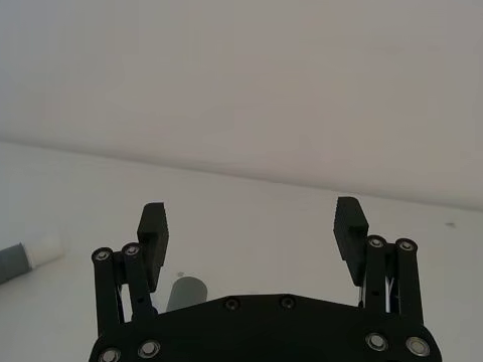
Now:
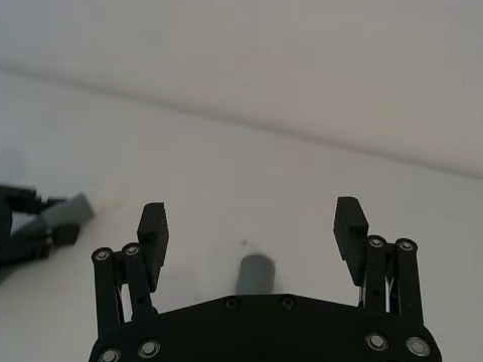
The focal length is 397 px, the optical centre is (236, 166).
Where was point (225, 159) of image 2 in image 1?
[165, 200]
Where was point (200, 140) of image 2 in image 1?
[142, 185]
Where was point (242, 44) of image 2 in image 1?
[176, 92]
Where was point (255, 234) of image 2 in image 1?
[190, 266]
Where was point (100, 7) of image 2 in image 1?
[43, 66]
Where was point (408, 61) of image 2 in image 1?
[324, 97]
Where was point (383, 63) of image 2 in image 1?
[304, 101]
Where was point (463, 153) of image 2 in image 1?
[389, 180]
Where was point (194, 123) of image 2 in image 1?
[137, 170]
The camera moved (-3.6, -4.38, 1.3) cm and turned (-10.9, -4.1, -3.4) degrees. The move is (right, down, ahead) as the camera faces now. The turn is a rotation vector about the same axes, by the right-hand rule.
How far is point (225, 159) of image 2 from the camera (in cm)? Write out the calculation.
Match in image 1: (165, 200)
Lens distortion: small
Without the rotation = (165, 200) rotated by (10.9, 4.1, 3.4) degrees = (194, 121)
Disparity in y = 121 - 159 = -38 px
Pixels from centre = 121 - 166 = -45 px
Depth = (focal length * move down - pixels from centre * move ahead) / disparity = (397 * (-4.38) - (-45) * 1.3) / (-38) = (-1738.86 - (-58.5)) / (-38) = -1680.36 / (-38) = 44.2 cm
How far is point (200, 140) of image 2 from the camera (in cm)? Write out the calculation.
Match in image 1: (142, 185)
Lens distortion: small
Without the rotation = (142, 185) rotated by (10.9, 4.1, 3.4) degrees = (172, 105)
Disparity in y = 105 - 140 = -35 px
Pixels from centre = 105 - 166 = -61 px
Depth = (focal length * move down - pixels from centre * move ahead) / disparity = (397 * (-4.38) - (-61) * 1.3) / (-35) = (-1738.86 - (-79.3)) / (-35) = -1659.56 / (-35) = 47.4 cm
